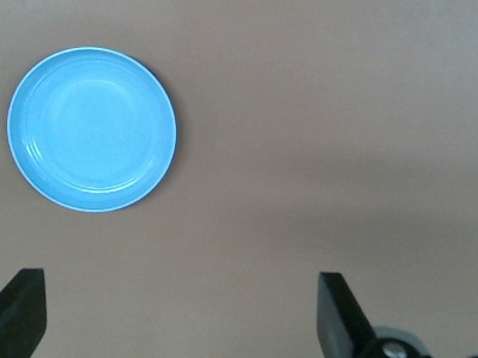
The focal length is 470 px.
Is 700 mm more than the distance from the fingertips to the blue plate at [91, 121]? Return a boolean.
true
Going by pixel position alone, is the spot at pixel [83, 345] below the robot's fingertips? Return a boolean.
true
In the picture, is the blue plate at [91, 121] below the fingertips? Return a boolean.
false
